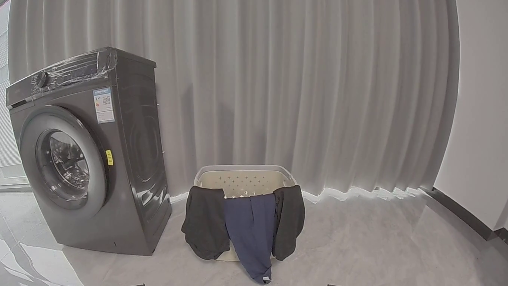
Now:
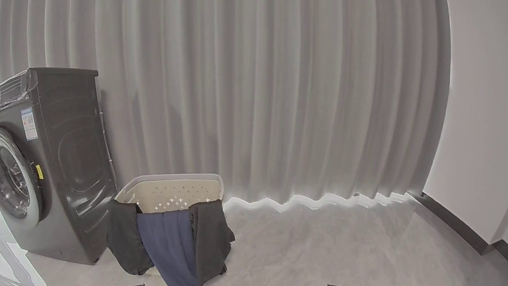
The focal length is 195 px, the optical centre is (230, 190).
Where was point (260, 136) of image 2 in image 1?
[303, 133]
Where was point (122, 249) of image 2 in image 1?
[203, 233]
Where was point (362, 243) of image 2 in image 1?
[390, 229]
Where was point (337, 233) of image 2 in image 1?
[368, 220]
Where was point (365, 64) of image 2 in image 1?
[389, 73]
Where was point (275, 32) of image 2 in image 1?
[319, 42]
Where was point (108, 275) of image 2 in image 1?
[170, 264]
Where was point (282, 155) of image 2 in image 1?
[319, 151]
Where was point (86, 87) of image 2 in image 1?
[148, 77]
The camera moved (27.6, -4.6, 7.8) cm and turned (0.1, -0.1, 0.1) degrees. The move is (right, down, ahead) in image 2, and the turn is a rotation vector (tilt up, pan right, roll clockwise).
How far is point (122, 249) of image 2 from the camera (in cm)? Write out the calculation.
In image 1: (203, 233)
Lens distortion: too large to triangulate
Estimated depth: about 60.2 cm
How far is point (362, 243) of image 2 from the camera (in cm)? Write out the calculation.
In image 1: (390, 229)
Lens distortion: too large to triangulate
Estimated depth: about 88.5 cm
